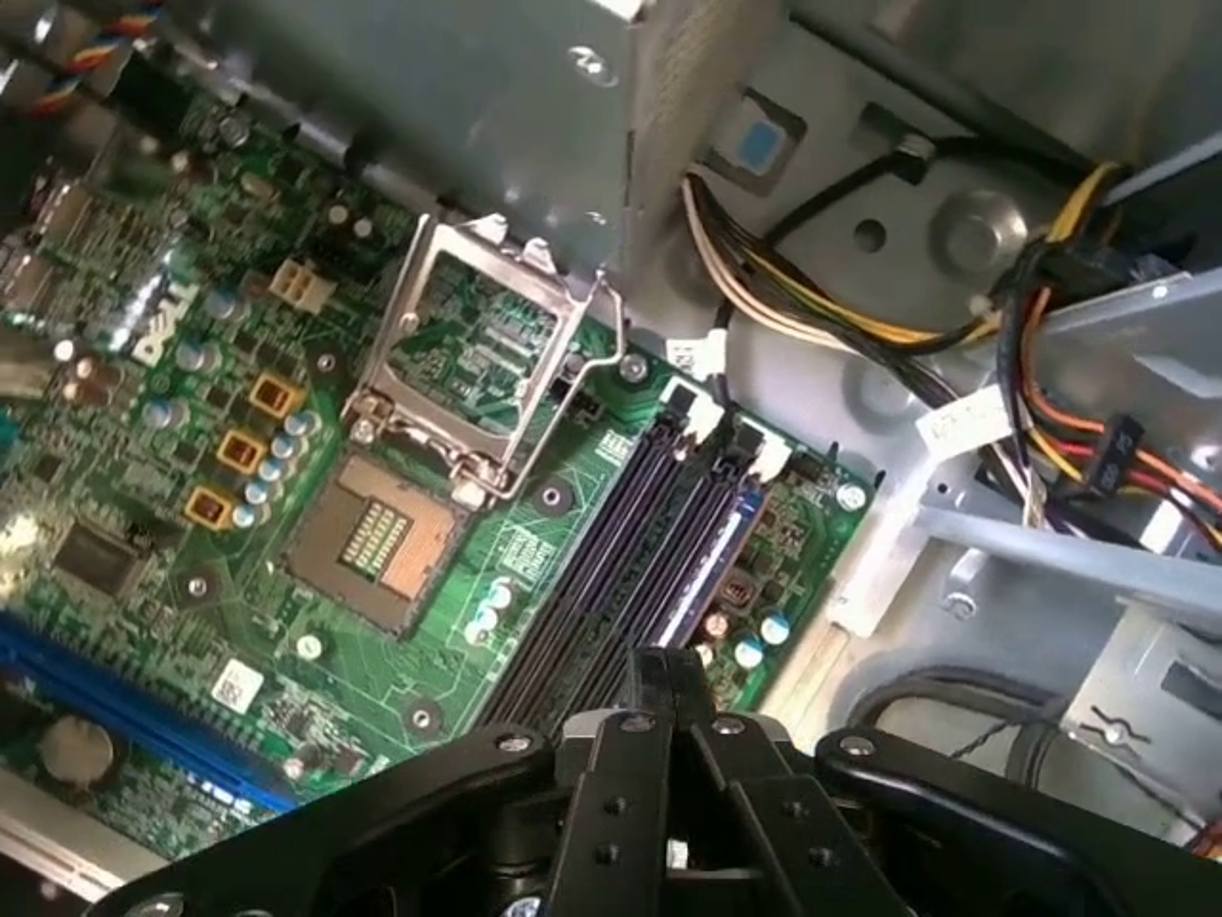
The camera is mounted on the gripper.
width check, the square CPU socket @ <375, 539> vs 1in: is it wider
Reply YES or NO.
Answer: YES.
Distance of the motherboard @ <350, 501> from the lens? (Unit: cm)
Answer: 21.6cm.
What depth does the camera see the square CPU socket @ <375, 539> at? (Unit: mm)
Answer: 217mm.
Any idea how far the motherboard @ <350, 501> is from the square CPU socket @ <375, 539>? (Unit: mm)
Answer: 13mm.
